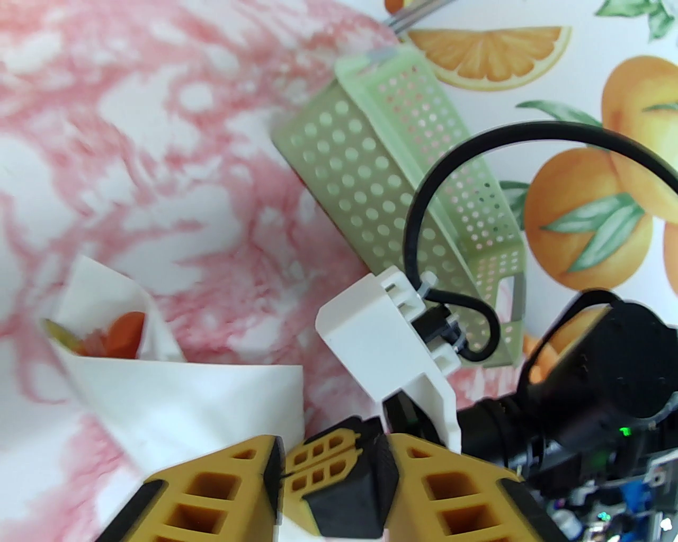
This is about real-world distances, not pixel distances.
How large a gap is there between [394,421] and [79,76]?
27.7 cm

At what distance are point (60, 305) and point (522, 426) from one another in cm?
23.9

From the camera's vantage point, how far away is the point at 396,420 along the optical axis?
0.174 m

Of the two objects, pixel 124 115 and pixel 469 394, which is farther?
pixel 469 394

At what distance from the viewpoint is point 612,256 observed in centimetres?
49.0

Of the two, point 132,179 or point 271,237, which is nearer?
point 132,179

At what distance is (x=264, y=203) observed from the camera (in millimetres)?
237

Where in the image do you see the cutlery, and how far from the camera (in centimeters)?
[127,331], 14.4 centimeters

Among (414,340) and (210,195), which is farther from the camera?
(210,195)

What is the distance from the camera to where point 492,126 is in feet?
1.874

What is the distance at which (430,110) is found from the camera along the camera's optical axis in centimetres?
36.5

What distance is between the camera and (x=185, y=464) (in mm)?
68

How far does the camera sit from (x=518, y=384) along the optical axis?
0.177 m

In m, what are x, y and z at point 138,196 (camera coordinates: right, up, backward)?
(-0.106, 0.042, -0.173)

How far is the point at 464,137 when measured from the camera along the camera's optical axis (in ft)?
1.208

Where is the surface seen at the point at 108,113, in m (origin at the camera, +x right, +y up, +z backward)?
(-0.133, 0.096, -0.165)

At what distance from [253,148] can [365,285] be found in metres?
0.148

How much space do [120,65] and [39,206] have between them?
114mm
